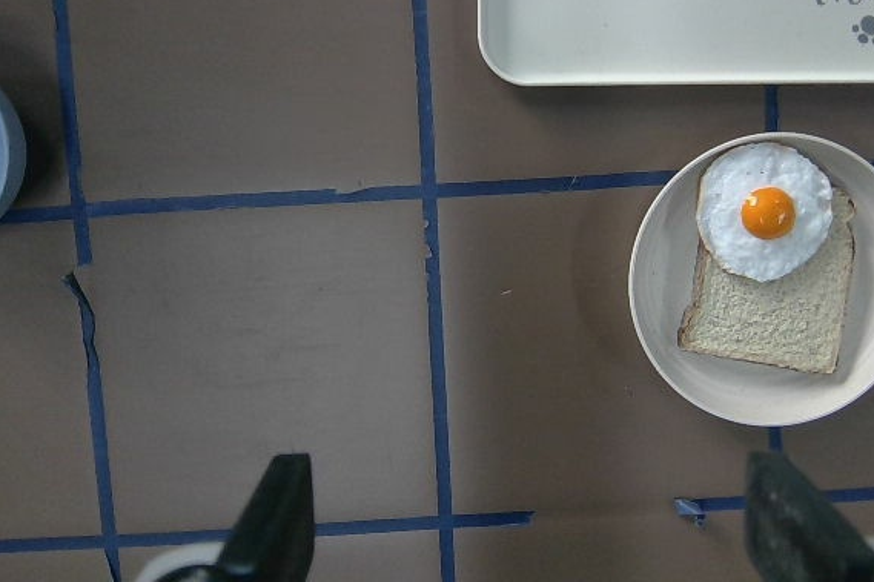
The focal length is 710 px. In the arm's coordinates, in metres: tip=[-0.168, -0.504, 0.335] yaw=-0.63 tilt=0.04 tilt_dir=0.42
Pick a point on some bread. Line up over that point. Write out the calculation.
Bread: at (782, 321)
Going straight down, the gripper lands at: (477, 262)
Error right in the image ~ 0.209 m
Error up in the image ~ -0.042 m
Image right, in the arm's axes = (cos(yaw), sin(yaw)) = (cos(-0.63), sin(-0.63)) = (0.808, -0.589)
Image up, in the arm's axes = (-sin(yaw), cos(yaw)) = (0.589, 0.808)
Move = error right * image right + error up * image up = 0.209 * (0.808, -0.589) + (-0.042) * (0.589, 0.808) = (0.144, -0.157) m
Target = tip + move = (-0.168, -0.504) + (0.144, -0.157) = (-0.024, -0.661) m
Distance to move = sqrt(0.144**2 + (-0.157)**2) = 0.213 m
Already lined up (within 0.02 m)? 0.213 >= 0.02, so no
